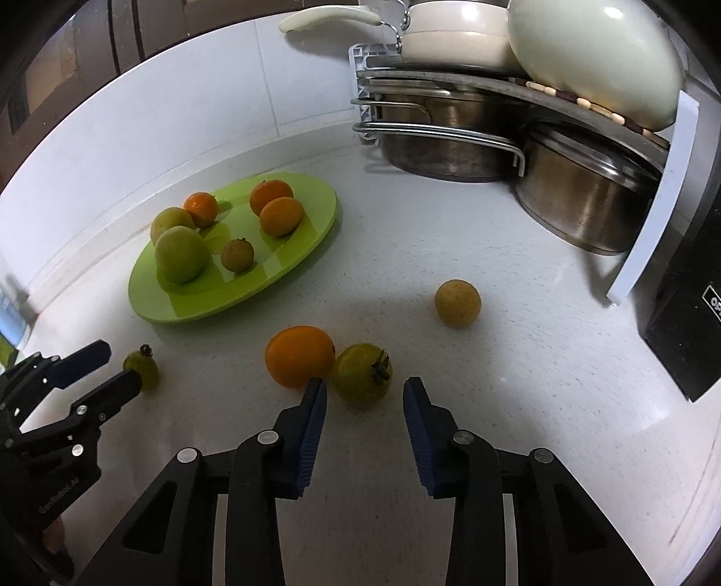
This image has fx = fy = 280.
### If I'm looking through this camera, how far away is the spot at pixel 163,212? Roughly is fine.
The spot at pixel 163,212 is at a depth of 21 centimetres.

### I'd like the distance from the camera to the spot at pixel 221,282. Roughly is fine.
The camera depth at the spot at pixel 221,282 is 20 centimetres.

### If I'm looking through this camera, how far away is the spot at pixel 300,229? Roughly is fine.
The depth of the spot at pixel 300,229 is 22 centimetres.

### Kindly provide the distance between the spot at pixel 163,212 and the spot at pixel 221,282. Roughly is fine.
Straight-line distance, the spot at pixel 163,212 to the spot at pixel 221,282: 12 centimetres.

### Is the spot at pixel 226,113 further back in the scene than the spot at pixel 224,482? Reply YES or NO.
YES

